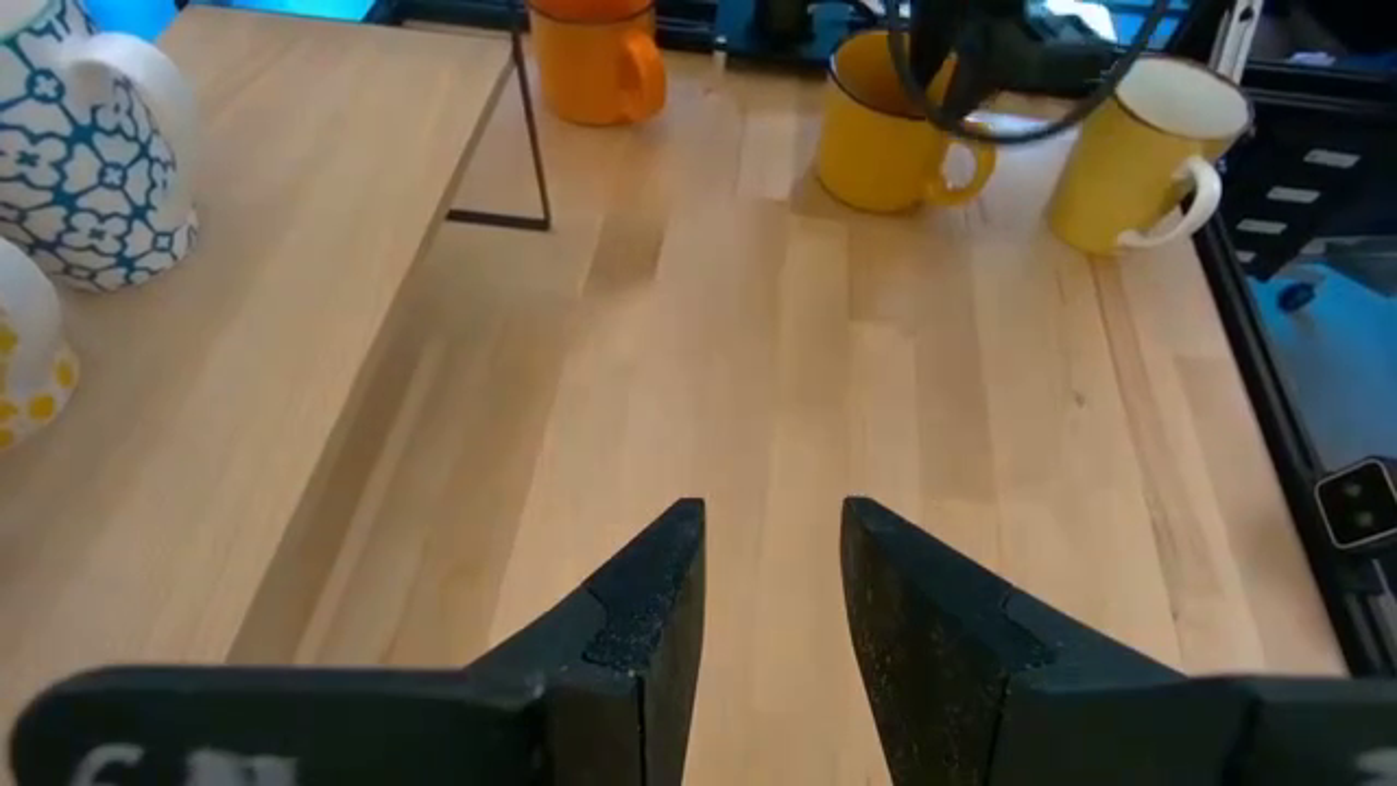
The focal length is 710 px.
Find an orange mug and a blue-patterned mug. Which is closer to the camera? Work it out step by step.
Orange mug: pixel (599, 55), depth ≈ 54.3 cm
Blue-patterned mug: pixel (99, 219), depth ≈ 26.7 cm
Comparison: 26.7 < 54.3
Answer: blue-patterned mug
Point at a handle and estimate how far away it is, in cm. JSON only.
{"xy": [1195, 167], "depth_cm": 45.7}
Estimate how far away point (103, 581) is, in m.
0.227
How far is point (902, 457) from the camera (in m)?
0.440
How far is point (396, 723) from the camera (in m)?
0.036
